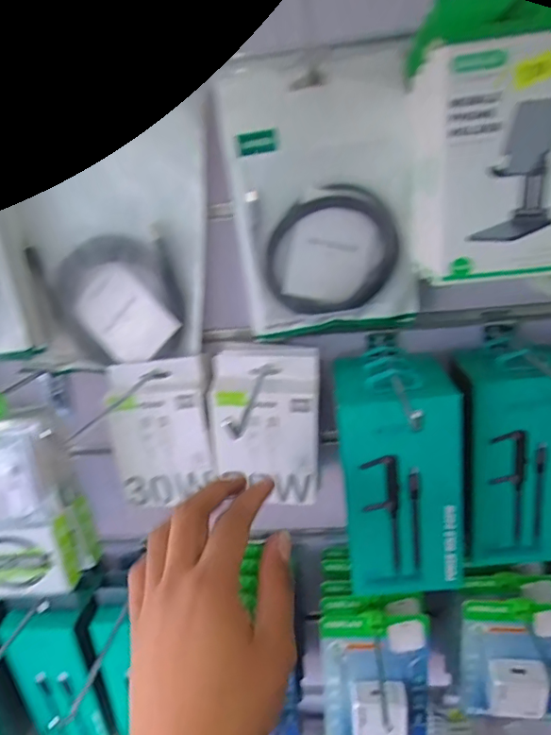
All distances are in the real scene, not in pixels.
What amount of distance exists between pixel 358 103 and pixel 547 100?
0.442ft

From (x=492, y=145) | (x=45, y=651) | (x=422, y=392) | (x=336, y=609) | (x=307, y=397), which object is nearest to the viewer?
(x=492, y=145)

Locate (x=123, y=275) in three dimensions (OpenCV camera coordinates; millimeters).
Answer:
(-121, -73, 429)

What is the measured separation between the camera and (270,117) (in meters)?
0.38

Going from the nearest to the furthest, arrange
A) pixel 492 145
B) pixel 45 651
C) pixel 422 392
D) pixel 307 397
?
pixel 492 145
pixel 422 392
pixel 307 397
pixel 45 651

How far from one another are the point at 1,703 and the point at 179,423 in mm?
333

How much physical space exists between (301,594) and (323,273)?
0.34 m

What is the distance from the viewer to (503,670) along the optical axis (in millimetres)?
439

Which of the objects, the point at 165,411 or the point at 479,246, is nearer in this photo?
the point at 479,246

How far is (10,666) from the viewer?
1.652 feet

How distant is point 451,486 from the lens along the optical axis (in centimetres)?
37.2

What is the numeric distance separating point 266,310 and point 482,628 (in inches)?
12.14

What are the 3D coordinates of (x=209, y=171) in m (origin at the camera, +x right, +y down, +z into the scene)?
(-0.048, -0.144, 0.396)

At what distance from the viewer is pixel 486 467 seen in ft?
1.29

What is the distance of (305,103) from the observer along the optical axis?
37.2 centimetres

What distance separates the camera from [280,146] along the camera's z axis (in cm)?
38.2

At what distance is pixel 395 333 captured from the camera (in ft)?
1.46

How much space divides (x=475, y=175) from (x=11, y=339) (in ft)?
1.17

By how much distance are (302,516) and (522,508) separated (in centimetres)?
20.3

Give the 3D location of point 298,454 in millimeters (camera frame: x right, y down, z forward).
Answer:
(18, 68, 419)

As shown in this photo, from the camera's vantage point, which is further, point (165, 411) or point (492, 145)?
point (165, 411)

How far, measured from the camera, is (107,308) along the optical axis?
0.44m

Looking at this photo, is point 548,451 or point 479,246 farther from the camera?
point 548,451
